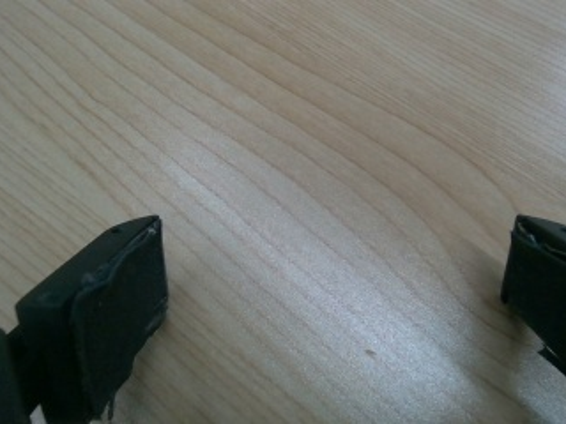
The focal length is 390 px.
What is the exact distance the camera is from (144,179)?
12.0 cm

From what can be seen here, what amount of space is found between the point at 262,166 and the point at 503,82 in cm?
9.0

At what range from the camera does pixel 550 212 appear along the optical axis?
4.23 inches

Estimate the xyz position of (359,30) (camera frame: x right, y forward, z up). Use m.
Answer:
(0.030, 0.146, 0.070)

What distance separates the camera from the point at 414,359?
92 mm

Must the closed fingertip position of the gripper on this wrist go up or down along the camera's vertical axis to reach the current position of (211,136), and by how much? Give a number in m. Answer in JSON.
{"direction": "up", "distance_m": 0.031}

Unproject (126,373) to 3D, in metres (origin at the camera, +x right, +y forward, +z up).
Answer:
(-0.029, 0.073, -0.030)

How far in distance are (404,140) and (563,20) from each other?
0.091 m

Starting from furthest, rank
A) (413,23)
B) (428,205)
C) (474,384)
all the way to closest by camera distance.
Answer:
(413,23) → (428,205) → (474,384)

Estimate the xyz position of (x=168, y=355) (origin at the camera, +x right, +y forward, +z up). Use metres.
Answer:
(-0.028, 0.095, -0.035)

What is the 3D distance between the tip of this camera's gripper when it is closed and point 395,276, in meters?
0.022

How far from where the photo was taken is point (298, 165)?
0.119 meters

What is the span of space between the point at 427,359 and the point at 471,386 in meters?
0.011

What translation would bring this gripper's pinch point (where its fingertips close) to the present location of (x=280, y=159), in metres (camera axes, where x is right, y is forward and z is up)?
(-0.015, 0.009, 0.023)

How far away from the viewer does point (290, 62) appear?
5.50 inches

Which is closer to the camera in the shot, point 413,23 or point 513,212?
point 513,212

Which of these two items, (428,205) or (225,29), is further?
(225,29)

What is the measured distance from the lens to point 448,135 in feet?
0.399

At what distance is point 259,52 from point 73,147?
72mm

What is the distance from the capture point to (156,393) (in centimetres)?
9.2

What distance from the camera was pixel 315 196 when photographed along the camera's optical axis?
4.47 inches

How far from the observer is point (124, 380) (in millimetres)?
72

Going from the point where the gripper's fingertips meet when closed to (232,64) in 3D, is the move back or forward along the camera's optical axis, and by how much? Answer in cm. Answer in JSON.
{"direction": "forward", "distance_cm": 2.9}

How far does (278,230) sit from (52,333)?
62 millimetres

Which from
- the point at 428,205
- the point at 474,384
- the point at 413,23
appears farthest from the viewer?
the point at 413,23

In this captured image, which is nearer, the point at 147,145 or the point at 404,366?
the point at 404,366

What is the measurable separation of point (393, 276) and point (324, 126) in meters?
0.054
